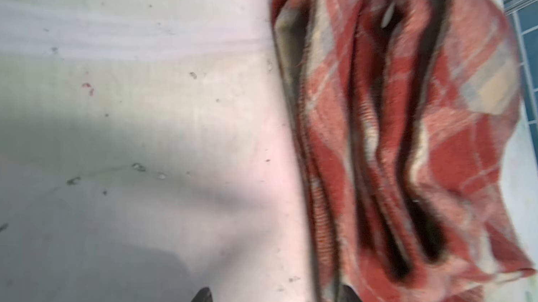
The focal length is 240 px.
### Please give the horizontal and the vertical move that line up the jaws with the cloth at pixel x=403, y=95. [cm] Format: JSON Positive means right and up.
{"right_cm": 7.8, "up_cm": 5.5}

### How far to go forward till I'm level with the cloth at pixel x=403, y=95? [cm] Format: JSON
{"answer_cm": 7.9}

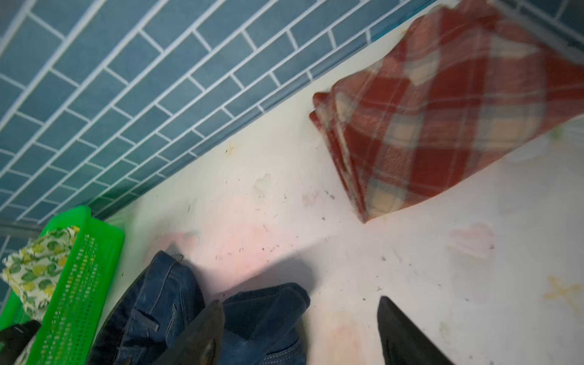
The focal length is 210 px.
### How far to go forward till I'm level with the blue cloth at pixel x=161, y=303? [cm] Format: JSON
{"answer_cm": 17.0}

